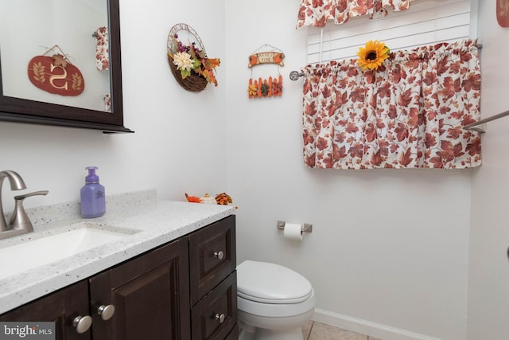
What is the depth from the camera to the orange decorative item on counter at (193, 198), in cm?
153.3
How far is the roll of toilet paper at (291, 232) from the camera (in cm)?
185.0
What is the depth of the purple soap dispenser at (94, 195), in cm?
101.2
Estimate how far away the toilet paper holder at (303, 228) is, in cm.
189.3
